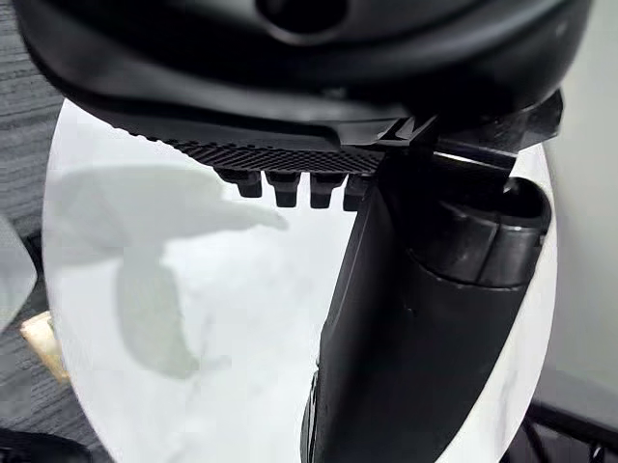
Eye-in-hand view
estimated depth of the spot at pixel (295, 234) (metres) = 0.30
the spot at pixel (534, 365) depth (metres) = 0.55
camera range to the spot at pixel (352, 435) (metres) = 0.07
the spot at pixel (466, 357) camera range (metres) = 0.05
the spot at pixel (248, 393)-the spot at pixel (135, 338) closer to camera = spot at pixel (135, 338)
